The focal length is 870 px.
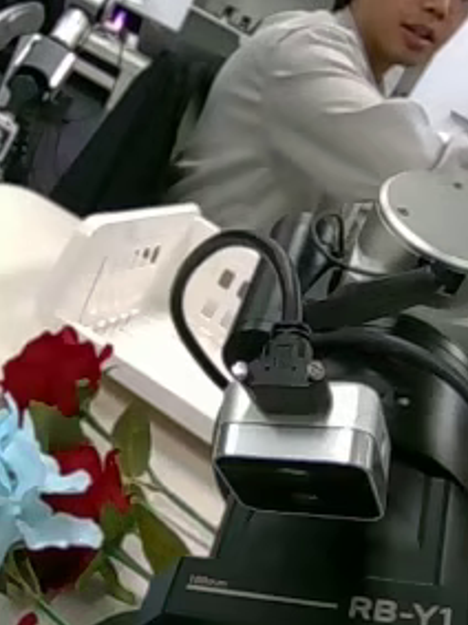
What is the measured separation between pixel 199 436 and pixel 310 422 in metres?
0.504

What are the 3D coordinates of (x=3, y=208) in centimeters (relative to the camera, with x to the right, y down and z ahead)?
(-27.9, -12.5, 103.9)

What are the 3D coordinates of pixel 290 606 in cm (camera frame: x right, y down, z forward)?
(1.7, 8.9, 26.0)

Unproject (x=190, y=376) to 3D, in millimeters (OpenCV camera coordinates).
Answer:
(-44, 65, 866)

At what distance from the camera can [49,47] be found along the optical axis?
2098 millimetres

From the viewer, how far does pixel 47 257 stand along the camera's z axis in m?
0.972

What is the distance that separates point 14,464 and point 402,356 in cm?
20.4

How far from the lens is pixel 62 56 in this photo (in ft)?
6.901

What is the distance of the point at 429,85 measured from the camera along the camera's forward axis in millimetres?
2752

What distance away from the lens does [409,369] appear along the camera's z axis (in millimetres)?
322

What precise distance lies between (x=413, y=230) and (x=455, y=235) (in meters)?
0.020

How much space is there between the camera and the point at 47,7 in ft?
7.336

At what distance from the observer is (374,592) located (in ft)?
0.847

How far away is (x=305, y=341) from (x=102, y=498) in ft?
0.957

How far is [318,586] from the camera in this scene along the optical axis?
26.4 cm

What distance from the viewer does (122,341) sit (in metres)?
0.858

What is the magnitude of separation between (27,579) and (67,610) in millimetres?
33
